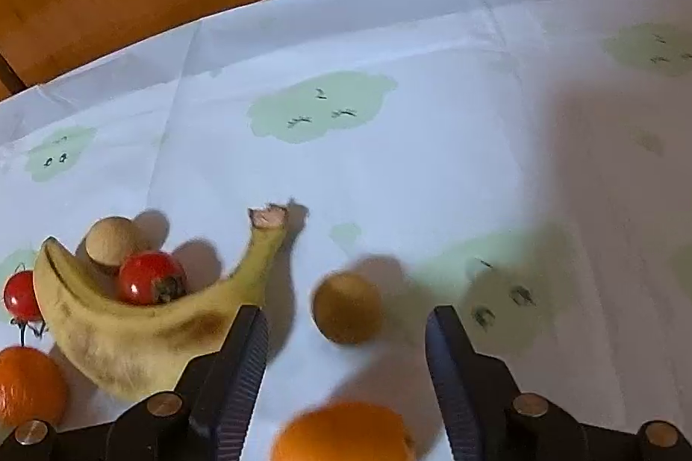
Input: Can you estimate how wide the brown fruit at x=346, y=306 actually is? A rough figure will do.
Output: 0.02 m
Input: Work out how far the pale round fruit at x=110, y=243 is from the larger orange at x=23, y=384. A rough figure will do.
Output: 0.07 m
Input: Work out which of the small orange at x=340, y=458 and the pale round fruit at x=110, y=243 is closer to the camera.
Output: The small orange
